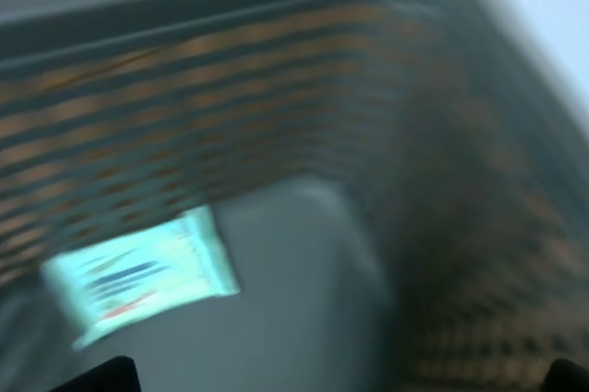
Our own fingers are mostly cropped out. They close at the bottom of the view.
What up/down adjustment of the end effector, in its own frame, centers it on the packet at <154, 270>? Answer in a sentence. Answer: The gripper should go 11 cm down.
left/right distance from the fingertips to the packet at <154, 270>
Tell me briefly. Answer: 16 cm to the left or so.
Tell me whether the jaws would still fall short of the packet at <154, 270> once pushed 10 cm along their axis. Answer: Yes.
